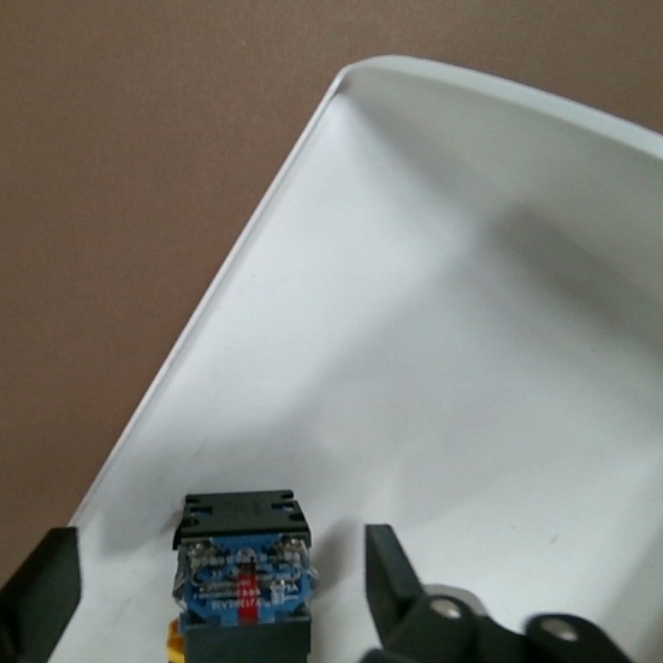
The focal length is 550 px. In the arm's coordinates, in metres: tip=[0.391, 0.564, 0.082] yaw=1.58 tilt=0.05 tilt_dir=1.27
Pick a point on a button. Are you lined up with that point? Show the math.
Button: at (242, 581)
Spot straight below the gripper: (222, 541)
Offset right in the image ≈ 0.005 m
Offset up in the image ≈ -0.001 m
Image right, in the arm's axes = (cos(yaw), sin(yaw)) = (cos(1.58), sin(1.58)) = (-0.009, 1.000)
Image up, in the arm's axes = (-sin(yaw), cos(yaw)) = (-1.000, -0.009)
Move = offset right * image right + offset up * image up = 0.005 * (-0.009, 1.000) + (-0.001) * (-1.000, -0.009) = (0.001, 0.005) m
Goal = tip + move = (0.391, 0.564) + (0.001, 0.005) = (0.392, 0.569) m
Length of the move = sqrt(0.001^2 + 0.005^2) = 0.005 m
Lined up (within 0.02 m)? 0.005 < 0.02, so yes
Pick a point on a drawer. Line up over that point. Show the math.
Drawer: at (482, 326)
Spot straight below the gripper: (222, 541)
Offset right in the image ≈ 0.083 m
Offset up in the image ≈ 0.062 m
Image right, in the arm's axes = (cos(yaw), sin(yaw)) = (cos(1.58), sin(1.58)) = (-0.009, 1.000)
Image up, in the arm's axes = (-sin(yaw), cos(yaw)) = (-1.000, -0.009)
Move = offset right * image right + offset up * image up = 0.083 * (-0.009, 1.000) + 0.062 * (-1.000, -0.009) = (-0.063, 0.082) m
Goal = tip + move = (0.391, 0.564) + (-0.063, 0.082) = (0.328, 0.646) m
Length of the move = sqrt((-0.063)^2 + 0.082^2) = 0.103 m
Lined up already (within 0.02 m)? 0.103 >= 0.02, so no
